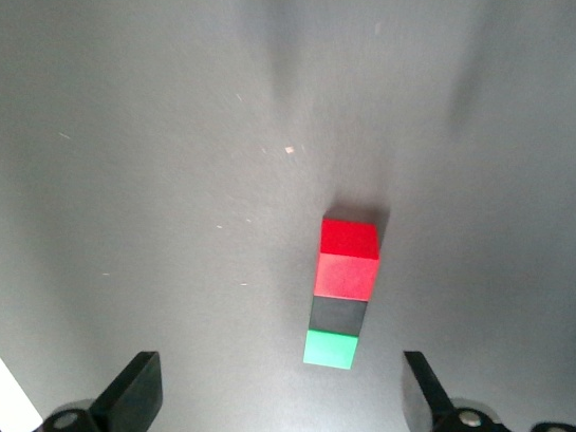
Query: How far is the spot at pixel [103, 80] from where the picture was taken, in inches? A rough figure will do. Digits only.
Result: 9
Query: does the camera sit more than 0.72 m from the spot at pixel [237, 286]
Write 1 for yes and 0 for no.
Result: 0
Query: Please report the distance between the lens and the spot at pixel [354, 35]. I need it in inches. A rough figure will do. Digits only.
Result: 8
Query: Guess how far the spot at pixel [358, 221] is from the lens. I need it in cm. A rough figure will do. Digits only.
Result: 26
